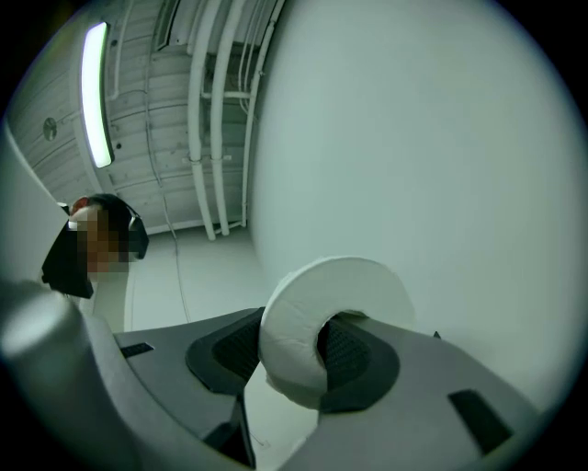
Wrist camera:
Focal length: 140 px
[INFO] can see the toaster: No
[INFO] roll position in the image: (286, 341)
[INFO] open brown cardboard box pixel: Can't see any open brown cardboard box
